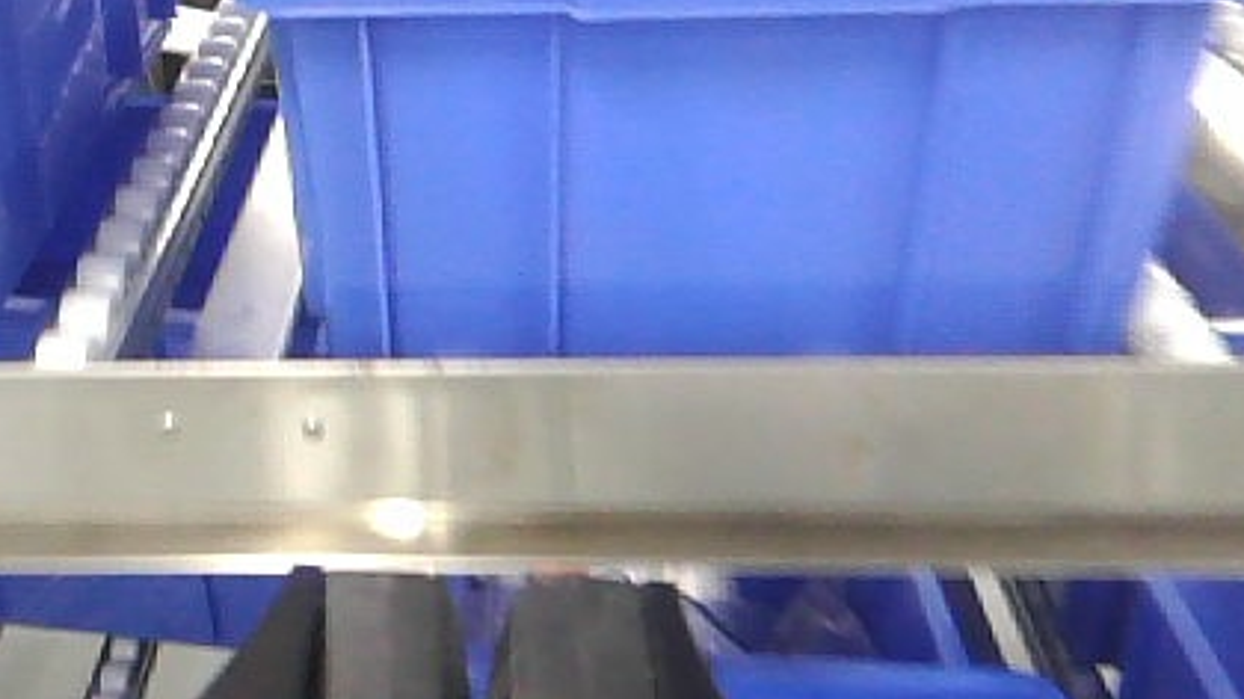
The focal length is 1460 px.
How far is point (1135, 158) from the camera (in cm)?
53.2
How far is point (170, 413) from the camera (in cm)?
57.0
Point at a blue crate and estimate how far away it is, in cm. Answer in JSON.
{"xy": [875, 114], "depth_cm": 52.0}
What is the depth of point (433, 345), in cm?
58.6
